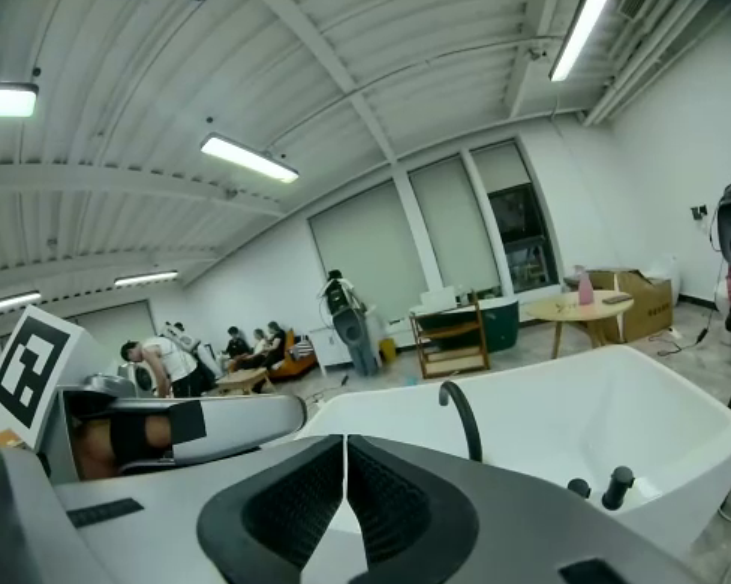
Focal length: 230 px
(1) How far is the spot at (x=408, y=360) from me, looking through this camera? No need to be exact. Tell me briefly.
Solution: Somewhere near 2.8m.
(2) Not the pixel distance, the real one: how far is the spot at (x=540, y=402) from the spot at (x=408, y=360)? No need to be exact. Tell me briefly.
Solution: Somewhere around 2.1m.
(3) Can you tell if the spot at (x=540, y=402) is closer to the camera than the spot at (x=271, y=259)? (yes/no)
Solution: Yes.
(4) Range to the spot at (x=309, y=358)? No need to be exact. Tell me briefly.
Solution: Somewhere near 3.5m.
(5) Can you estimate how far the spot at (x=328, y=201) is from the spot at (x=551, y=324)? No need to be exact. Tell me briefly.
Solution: Roughly 3.6m in a straight line.
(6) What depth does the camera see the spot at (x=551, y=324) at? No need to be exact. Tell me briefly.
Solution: 2.5m from the camera.
